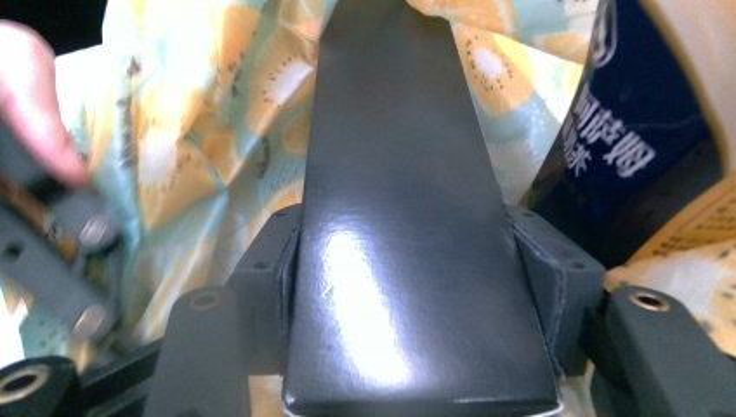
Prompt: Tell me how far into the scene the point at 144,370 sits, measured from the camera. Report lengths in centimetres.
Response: 6 cm.

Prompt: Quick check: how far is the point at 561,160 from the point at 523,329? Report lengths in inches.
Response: 2 in.

